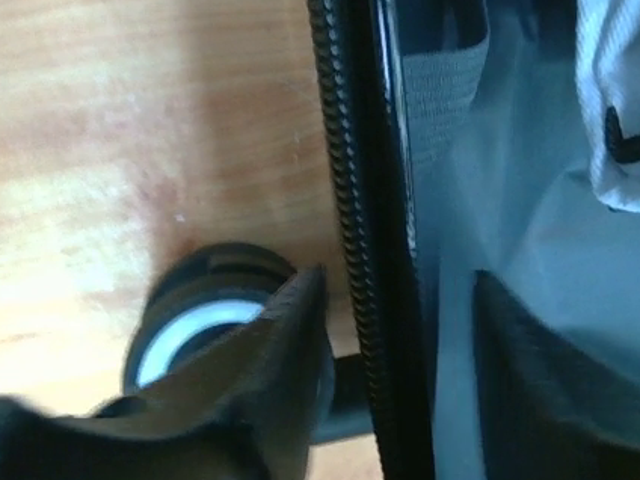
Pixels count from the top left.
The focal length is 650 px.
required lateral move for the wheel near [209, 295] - Left
